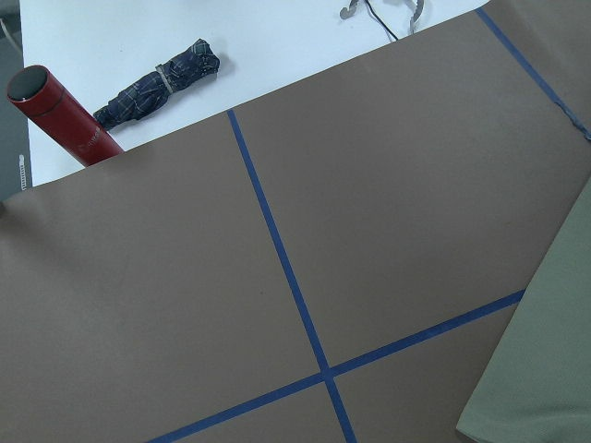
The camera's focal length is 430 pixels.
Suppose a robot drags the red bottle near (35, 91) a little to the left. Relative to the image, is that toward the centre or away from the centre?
away from the centre
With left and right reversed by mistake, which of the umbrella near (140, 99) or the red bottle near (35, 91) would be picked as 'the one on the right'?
the red bottle
